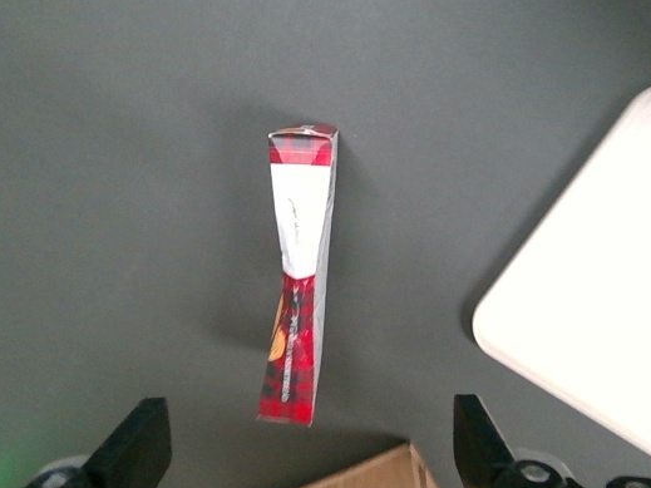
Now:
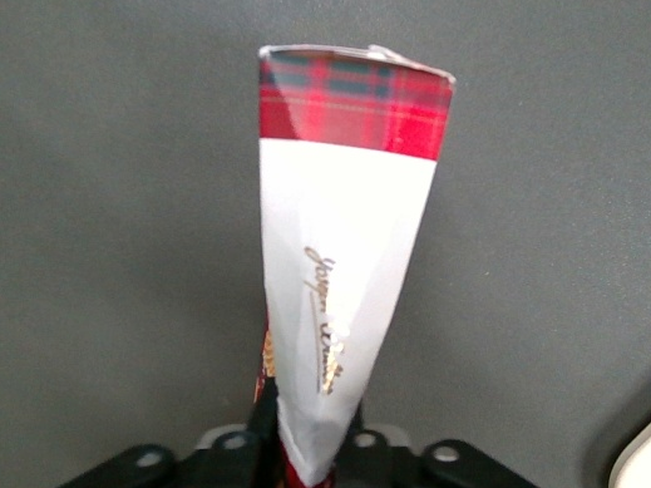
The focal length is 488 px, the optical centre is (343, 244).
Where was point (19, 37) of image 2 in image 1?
[159, 116]
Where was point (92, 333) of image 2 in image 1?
[199, 257]
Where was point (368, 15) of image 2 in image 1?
[321, 91]
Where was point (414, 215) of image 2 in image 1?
[322, 185]
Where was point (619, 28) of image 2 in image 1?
[445, 85]
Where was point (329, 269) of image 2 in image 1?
[293, 204]
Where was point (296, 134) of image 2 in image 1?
[282, 162]
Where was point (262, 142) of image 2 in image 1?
[271, 165]
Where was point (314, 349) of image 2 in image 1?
[293, 231]
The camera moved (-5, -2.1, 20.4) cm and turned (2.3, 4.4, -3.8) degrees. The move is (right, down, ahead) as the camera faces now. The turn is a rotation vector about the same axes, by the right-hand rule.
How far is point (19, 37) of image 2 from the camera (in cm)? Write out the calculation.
Match in image 1: (159, 116)
Lens distortion: small
With the camera's turn undone = (159, 116) rotated by (-2.3, -4.4, 3.8) degrees = (126, 120)
Disparity in x = 126 − 19 = 107 px
Pixels from centre = 126 − 343 = -217 px
Depth = (focal length × move right − pixels from centre × move ahead) ÷ disparity = (488 × (-5) − (-217) × 20.4) ÷ 107 = (-2440 − (-4426.8)) ÷ 107 = 1986.8 ÷ 107 = 18.6 cm
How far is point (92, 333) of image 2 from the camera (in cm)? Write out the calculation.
Match in image 1: (199, 257)
Lens distortion: small
With the camera's turn undone = (199, 257) rotated by (-2.3, -4.4, 3.8) degrees = (156, 266)
Disparity in y = 266 − 333 = -67 px
Pixels from centre = 266 − 244 = 22 px
Depth = (focal length × move down − pixels from centre × move ahead) ÷ disparity = (488 × (-2.1) − 22 × 20.4) ÷ (-67) = (-1024.8 − 448.8) ÷ (-67) = -1473.6 ÷ (-67) = 22.0 cm
